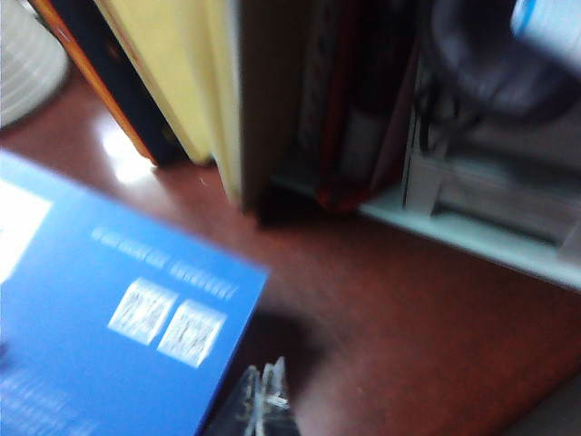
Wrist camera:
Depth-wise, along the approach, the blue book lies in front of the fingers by 7.2 cm.
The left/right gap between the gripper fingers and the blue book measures 6.9 cm to the left.
